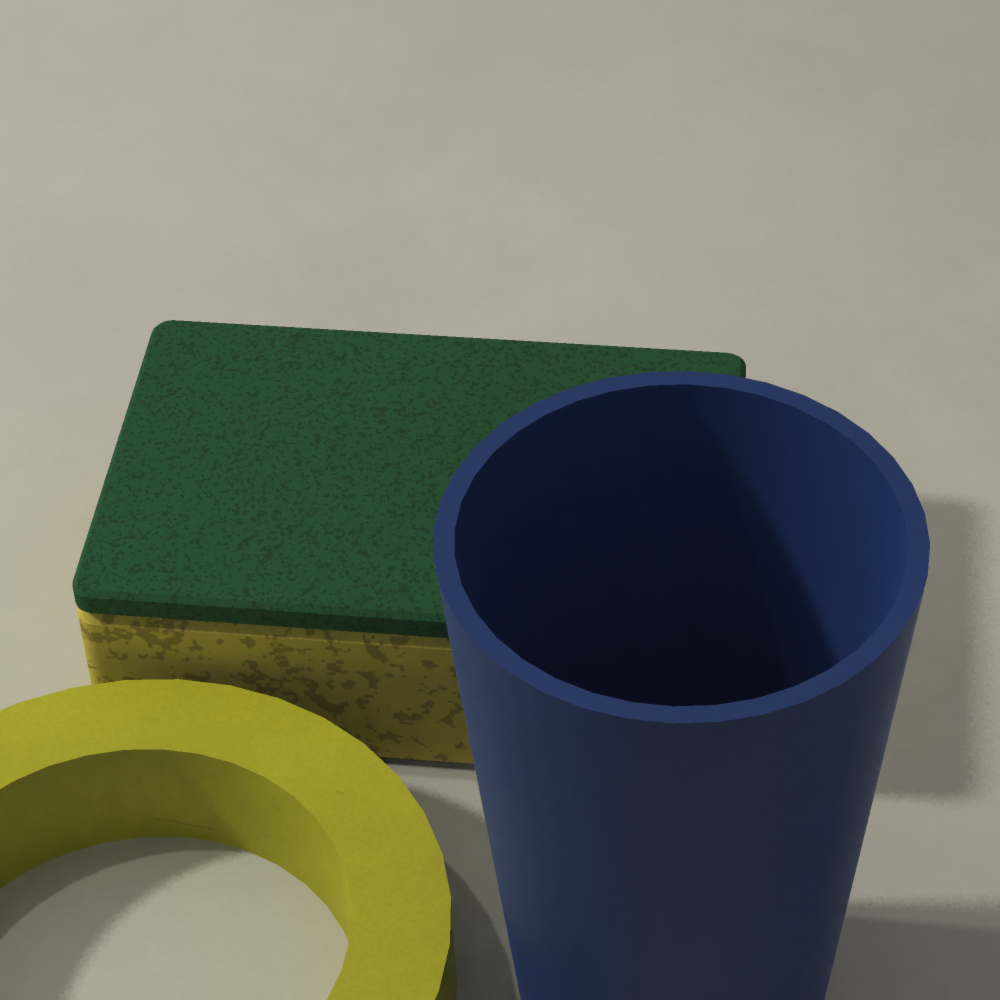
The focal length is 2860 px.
> Give me the direct distance from the spot at pixel (632, 907) to the cup seen at (678, 604). Answer in m.
0.058 metres
> how far the spot at pixel (659, 942) from the spot at pixel (644, 782)
Answer in m.
0.041 metres
> Which of these is closer to the viewer: the spot at pixel (644, 782) or the cup seen at (678, 604)?
The spot at pixel (644, 782)
> Quick one: the spot at pixel (632, 907) or the spot at pixel (177, 628), which is farther out from the camera?
The spot at pixel (177, 628)
> How far does the spot at pixel (704, 610) lie from the point of view of this shot (m)?
0.453 metres
> How far away does the spot at pixel (836, 709) sit from the point where this was shot (m)?
0.386 metres
> The spot at pixel (659, 942) — depth (m)?
0.420 metres
> Looking at this photo, what's the depth of the spot at pixel (129, 759) (m)?
0.499 metres
